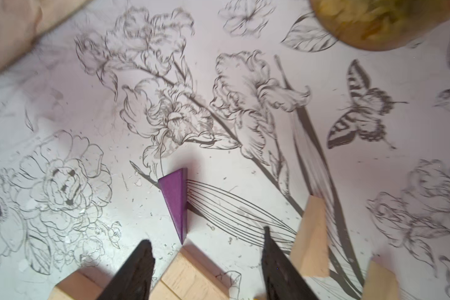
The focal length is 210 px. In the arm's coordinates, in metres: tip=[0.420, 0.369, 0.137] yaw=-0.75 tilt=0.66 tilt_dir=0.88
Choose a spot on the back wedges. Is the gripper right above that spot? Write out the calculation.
Back wedges: at (312, 237)
Where the gripper would land: (214, 210)
Error right in the picture ≈ 0.085 m
Error up in the picture ≈ -0.015 m
Picture right, in the arm's axes = (cos(yaw), sin(yaw)) = (cos(-0.75), sin(-0.75)) = (0.732, -0.682)
Picture up, in the arm's axes = (-sin(yaw), cos(yaw)) = (0.682, 0.732)
Move = error right · picture right + error up · picture up = 0.085 · (0.732, -0.682) + (-0.015) · (0.682, 0.732) = (0.052, -0.069) m
Target = tip + move = (0.420, 0.369) + (0.052, -0.069) = (0.472, 0.300) m
Length of the move = √(0.052² + (-0.069)²) = 0.086 m
Lined up (within 0.02 m)? 0.086 ≥ 0.02, so no
